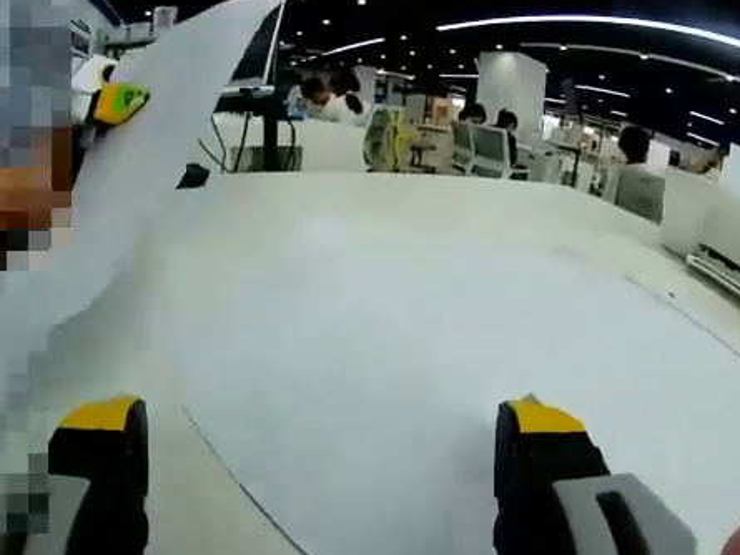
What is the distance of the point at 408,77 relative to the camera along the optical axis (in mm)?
4574

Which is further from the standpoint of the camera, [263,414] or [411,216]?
[411,216]

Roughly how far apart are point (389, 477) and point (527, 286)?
20.2cm

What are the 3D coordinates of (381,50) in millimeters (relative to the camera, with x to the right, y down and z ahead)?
(275, -3307, 4353)

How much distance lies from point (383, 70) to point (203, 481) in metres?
5.392

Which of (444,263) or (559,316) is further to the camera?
(444,263)

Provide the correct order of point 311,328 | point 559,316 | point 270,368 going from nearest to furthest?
point 270,368, point 311,328, point 559,316

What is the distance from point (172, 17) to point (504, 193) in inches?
183.80

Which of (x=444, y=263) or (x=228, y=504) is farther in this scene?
(x=444, y=263)

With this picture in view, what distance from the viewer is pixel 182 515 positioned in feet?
0.255

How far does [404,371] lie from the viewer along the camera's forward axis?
0.525 feet

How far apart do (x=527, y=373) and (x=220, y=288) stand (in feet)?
0.603

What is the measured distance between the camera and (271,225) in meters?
0.310

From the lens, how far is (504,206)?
0.508 meters

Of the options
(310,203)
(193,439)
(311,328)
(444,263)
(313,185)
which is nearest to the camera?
(193,439)

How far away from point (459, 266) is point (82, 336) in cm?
26.7

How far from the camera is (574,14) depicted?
2.665 meters

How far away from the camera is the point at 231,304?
18.8 centimetres

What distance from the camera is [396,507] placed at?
9.7cm

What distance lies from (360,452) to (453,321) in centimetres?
10.9

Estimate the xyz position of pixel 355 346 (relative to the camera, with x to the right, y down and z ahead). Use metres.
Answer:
(-0.007, 0.035, 0.173)

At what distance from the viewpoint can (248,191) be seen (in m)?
0.406

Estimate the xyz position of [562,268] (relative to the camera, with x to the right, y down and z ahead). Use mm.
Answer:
(193, -5, 309)
